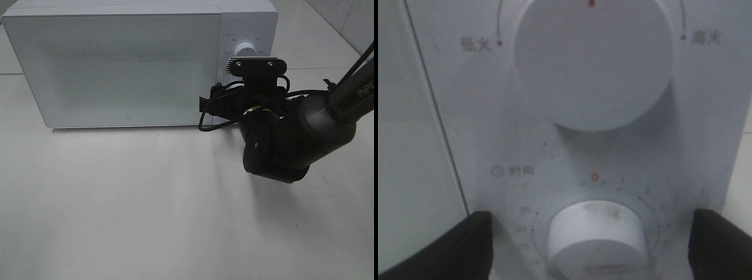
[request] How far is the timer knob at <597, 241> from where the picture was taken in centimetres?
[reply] Roughly 11.3 cm from the viewpoint.
